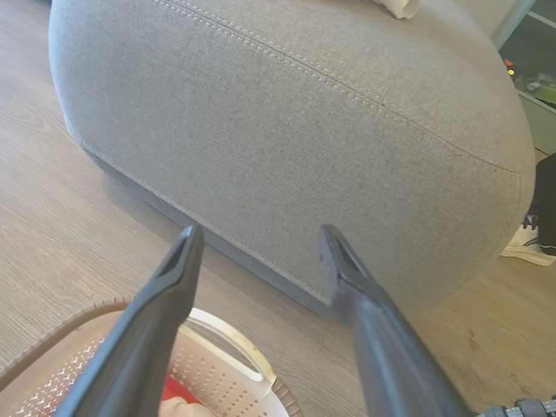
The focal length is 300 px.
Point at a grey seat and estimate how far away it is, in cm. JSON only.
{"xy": [297, 122], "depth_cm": 26.7}
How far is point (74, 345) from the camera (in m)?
0.254
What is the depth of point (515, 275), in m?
0.701
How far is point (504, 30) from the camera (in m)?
1.189
